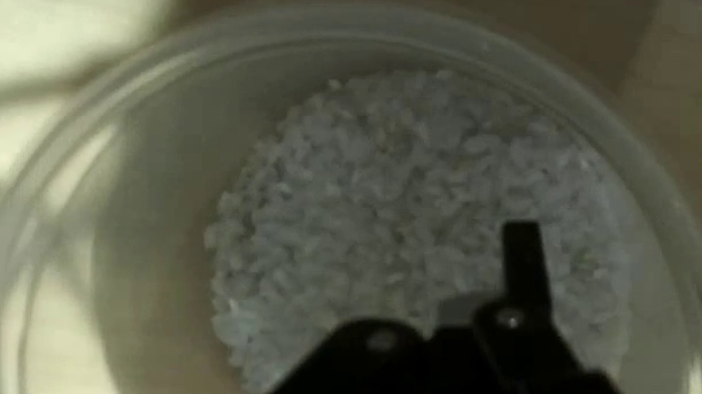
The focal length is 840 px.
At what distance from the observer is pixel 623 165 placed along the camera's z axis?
17.5 centimetres

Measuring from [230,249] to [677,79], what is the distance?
0.387 ft

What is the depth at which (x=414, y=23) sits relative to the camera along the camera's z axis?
0.176 m

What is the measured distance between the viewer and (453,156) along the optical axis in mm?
192

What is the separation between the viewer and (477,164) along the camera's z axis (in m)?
0.192

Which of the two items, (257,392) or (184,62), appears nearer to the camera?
(184,62)

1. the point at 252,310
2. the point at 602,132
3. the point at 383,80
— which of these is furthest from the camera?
the point at 252,310

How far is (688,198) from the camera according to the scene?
20.4cm

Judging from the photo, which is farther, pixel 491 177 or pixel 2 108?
pixel 2 108

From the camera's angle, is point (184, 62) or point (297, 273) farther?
point (297, 273)

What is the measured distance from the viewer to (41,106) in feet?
0.734

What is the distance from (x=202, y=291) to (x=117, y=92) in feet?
0.209

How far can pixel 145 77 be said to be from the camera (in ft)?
0.608

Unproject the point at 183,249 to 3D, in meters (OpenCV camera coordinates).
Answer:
(-0.042, 0.013, 0.224)

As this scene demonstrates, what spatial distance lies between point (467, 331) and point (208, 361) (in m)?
0.122

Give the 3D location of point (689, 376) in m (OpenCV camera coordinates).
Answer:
(0.080, 0.043, 0.191)

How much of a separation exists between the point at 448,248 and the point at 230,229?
0.055m

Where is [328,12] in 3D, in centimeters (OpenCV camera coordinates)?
(-0.4, -3.9, 17.9)

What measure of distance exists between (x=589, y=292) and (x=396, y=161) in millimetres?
55

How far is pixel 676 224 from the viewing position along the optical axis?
0.584 ft

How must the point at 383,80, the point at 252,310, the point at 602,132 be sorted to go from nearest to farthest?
1. the point at 602,132
2. the point at 383,80
3. the point at 252,310

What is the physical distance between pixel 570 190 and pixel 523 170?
0.012 metres

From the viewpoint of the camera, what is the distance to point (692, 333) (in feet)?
0.616
